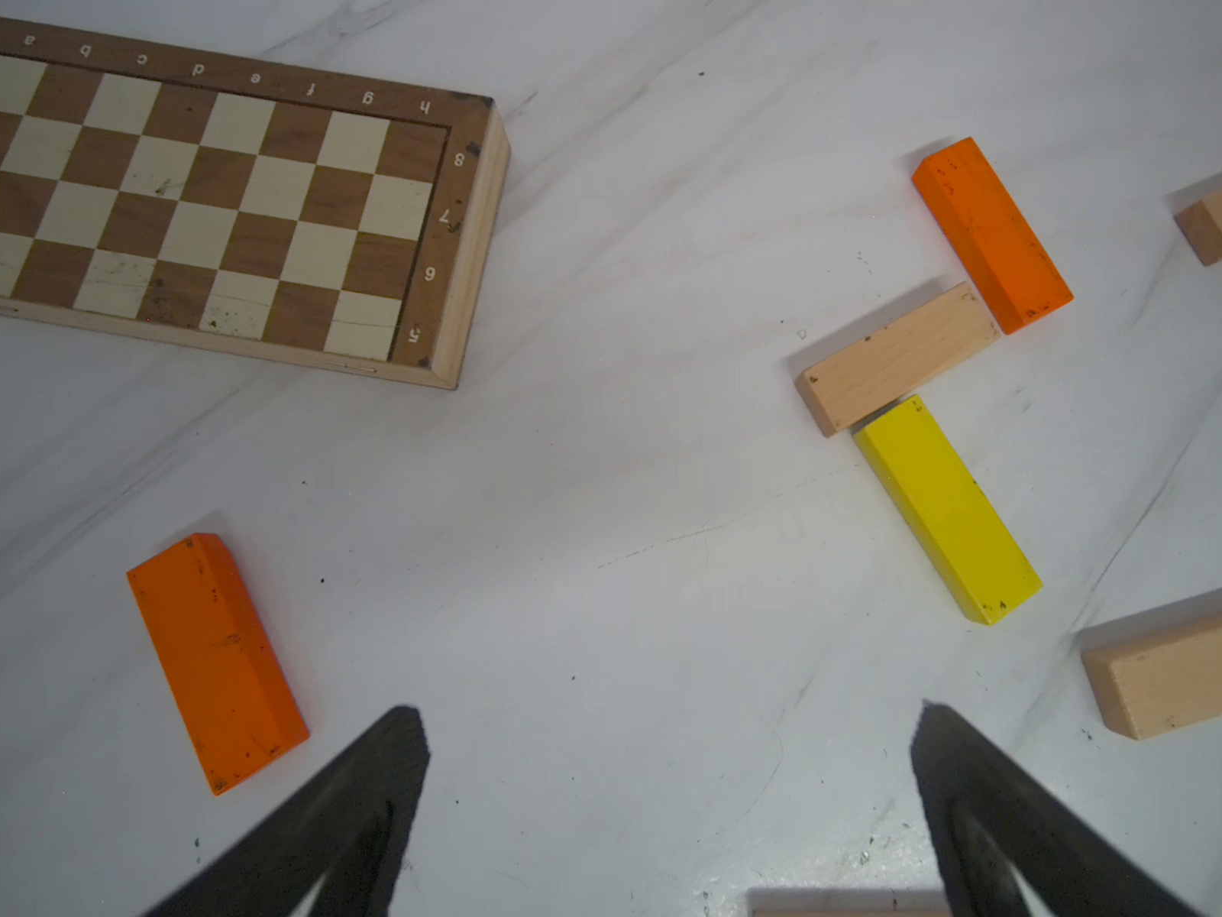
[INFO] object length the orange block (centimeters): 8.8
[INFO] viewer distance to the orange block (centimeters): 19.5
